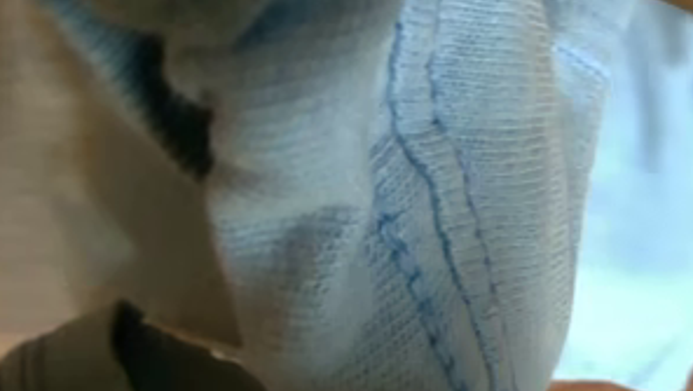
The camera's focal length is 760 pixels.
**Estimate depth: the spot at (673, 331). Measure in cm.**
30.7 cm

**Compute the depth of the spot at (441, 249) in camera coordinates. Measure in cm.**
7.7 cm

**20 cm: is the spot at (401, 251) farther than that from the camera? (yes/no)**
no

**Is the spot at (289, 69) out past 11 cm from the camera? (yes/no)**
no

